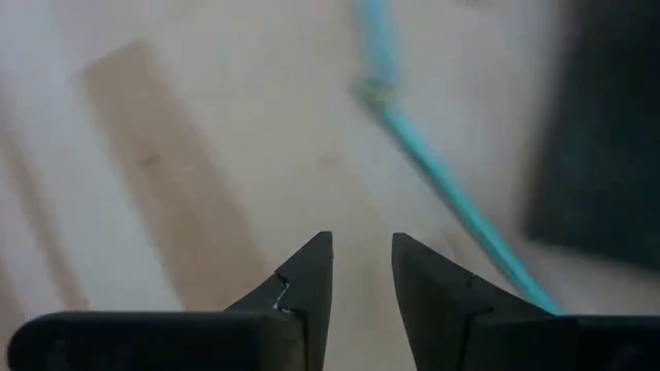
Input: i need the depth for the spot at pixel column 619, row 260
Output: about 13.6 cm
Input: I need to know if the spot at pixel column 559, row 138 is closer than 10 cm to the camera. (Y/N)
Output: N
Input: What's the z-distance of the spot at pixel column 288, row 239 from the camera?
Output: about 14.4 cm
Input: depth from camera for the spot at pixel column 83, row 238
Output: about 14.6 cm
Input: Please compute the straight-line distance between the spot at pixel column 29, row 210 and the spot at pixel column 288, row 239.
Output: about 11.8 cm
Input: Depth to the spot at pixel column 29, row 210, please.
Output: about 14.9 cm
